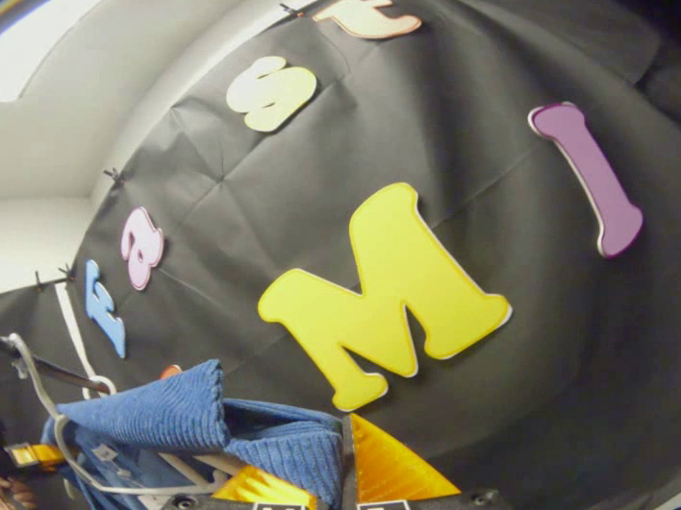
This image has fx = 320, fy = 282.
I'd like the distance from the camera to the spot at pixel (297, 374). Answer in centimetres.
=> 53.0
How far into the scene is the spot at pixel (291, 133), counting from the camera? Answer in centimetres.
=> 60.6
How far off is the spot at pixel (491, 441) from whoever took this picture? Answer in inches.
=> 15.5
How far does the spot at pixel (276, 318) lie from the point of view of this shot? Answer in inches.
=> 21.6
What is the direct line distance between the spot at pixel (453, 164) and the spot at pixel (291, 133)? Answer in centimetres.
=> 33.9
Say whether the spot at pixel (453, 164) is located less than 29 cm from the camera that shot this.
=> No
